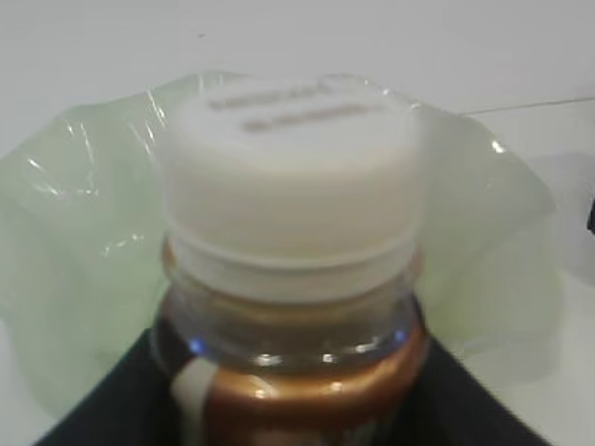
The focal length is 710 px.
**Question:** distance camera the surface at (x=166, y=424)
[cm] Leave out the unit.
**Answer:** 10.0

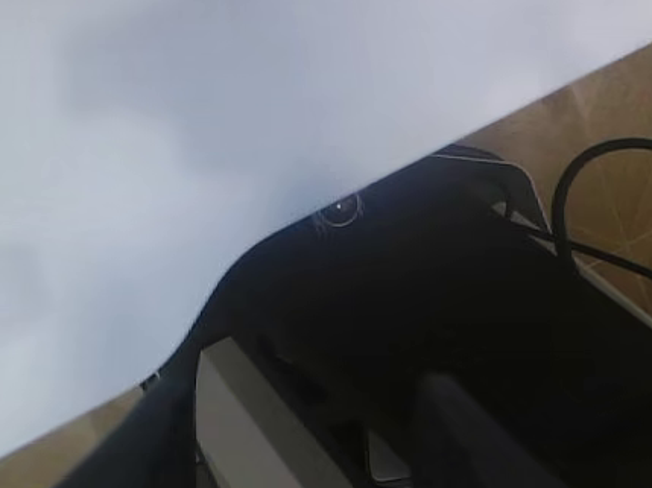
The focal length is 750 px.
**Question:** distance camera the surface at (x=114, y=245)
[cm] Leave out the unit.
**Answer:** 22.5

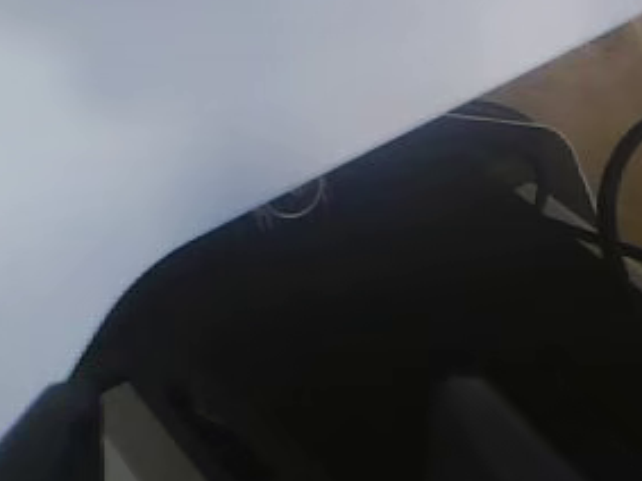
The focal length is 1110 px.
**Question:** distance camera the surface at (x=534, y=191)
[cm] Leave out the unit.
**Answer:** 89.2

